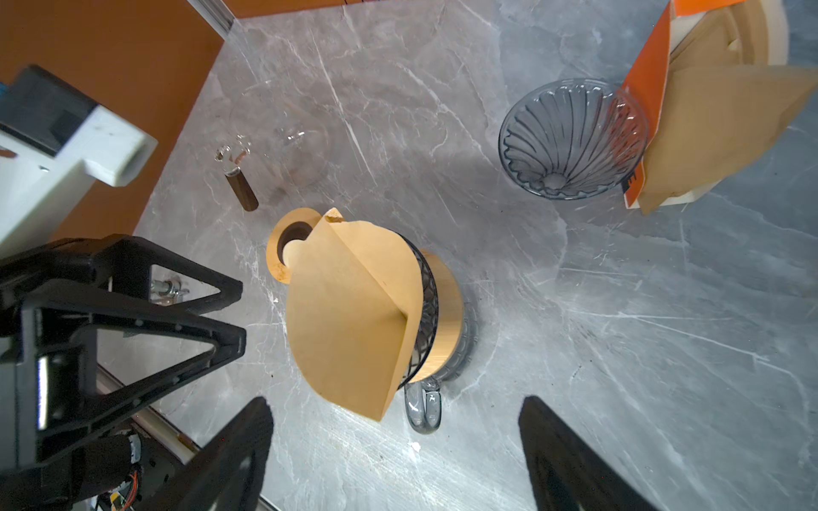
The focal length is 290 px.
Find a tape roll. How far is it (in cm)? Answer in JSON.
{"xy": [294, 228], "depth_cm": 39.2}
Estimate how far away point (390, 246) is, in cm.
16.6
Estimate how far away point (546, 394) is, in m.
0.268
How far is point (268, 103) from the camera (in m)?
0.530
